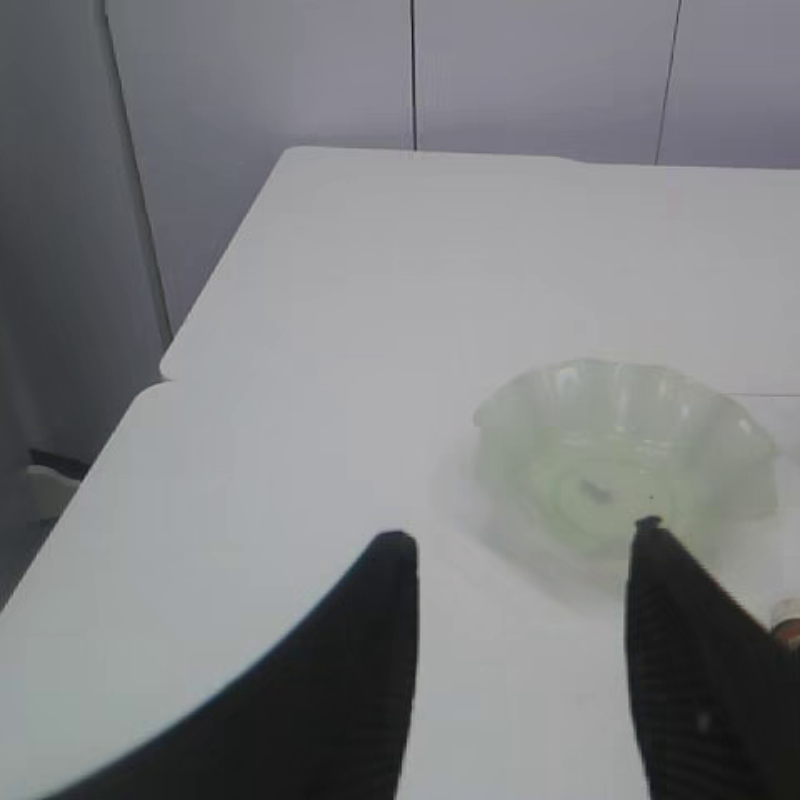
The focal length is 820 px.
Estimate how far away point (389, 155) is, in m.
1.165
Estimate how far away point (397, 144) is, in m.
1.168
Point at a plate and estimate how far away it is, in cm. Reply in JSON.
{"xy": [524, 409], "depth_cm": 61.9}
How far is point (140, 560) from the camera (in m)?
0.534
